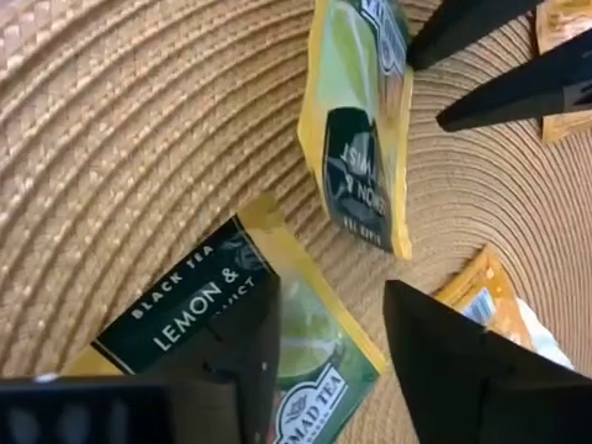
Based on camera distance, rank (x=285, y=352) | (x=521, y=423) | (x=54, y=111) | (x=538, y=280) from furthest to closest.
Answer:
(x=538, y=280) → (x=285, y=352) → (x=54, y=111) → (x=521, y=423)

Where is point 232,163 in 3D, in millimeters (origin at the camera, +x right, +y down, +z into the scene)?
(-16, -15, 102)

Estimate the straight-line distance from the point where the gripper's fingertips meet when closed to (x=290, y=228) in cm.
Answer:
2.2

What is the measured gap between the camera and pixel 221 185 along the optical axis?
10.1 cm

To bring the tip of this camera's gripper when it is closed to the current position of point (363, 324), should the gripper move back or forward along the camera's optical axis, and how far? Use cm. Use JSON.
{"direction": "forward", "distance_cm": 2.0}

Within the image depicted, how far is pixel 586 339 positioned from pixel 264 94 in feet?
0.78

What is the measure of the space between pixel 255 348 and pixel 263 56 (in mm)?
75

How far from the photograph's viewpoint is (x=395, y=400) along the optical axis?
139 millimetres

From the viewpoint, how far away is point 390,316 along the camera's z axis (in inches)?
3.88

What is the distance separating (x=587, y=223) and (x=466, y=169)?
117mm

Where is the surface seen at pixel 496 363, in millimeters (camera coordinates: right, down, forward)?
(32, 23, 63)

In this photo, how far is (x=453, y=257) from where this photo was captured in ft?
0.50

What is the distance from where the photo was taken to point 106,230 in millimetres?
88

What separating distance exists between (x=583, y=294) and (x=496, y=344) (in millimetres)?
200

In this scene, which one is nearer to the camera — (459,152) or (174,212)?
(174,212)

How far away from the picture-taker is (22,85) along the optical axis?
0.256ft

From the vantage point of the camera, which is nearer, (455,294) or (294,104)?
(294,104)

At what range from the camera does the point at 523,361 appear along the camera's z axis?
0.209ft

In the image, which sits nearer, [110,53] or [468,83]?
[110,53]

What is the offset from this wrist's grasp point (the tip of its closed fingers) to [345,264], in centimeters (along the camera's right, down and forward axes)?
(0.4, -0.7, 1.5)

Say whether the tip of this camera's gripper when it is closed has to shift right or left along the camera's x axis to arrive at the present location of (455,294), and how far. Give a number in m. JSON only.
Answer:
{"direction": "right", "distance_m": 0.049}

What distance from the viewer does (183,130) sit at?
95 mm

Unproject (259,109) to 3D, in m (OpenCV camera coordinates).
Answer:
(-0.010, -0.030, 0.106)

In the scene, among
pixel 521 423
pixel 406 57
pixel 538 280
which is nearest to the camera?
pixel 521 423

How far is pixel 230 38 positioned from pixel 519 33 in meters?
0.14

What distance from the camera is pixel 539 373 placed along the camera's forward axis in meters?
0.06

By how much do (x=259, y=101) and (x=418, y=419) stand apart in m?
0.09
